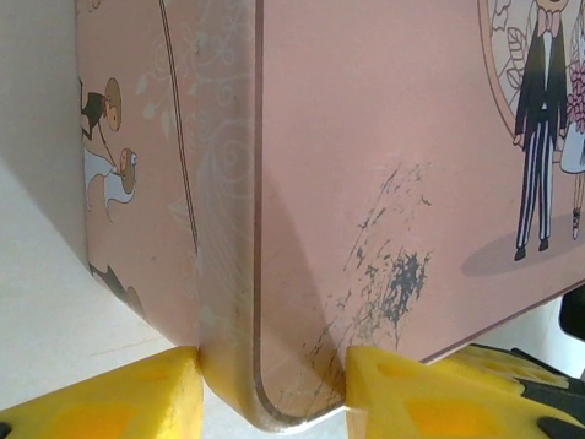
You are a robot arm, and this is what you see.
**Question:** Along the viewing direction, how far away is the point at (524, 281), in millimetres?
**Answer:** 148mm

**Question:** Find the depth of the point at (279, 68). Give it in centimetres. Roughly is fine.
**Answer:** 8cm

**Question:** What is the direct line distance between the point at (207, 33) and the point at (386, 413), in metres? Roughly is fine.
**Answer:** 0.06m

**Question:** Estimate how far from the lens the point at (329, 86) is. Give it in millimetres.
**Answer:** 85mm

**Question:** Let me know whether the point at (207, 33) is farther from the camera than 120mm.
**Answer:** no

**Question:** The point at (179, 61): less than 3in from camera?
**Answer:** no

